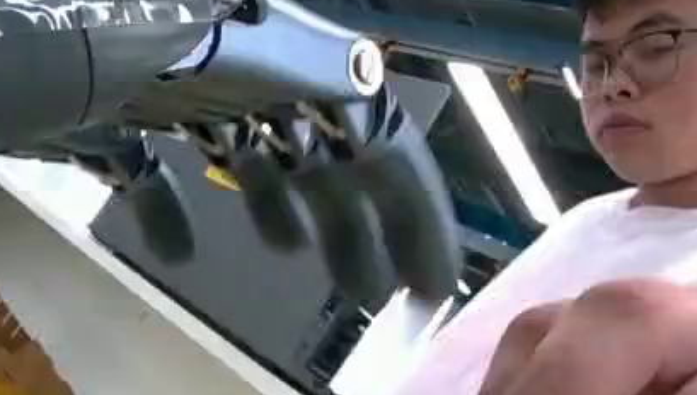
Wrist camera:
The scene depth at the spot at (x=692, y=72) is 64.8 cm.
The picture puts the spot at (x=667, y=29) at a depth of 64.1 cm.
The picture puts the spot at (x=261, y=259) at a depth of 59.3 cm.
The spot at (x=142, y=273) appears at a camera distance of 71.1 cm.
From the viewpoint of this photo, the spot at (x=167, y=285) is 66.8 cm away.
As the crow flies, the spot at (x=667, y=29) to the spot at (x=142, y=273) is 51.6 cm.
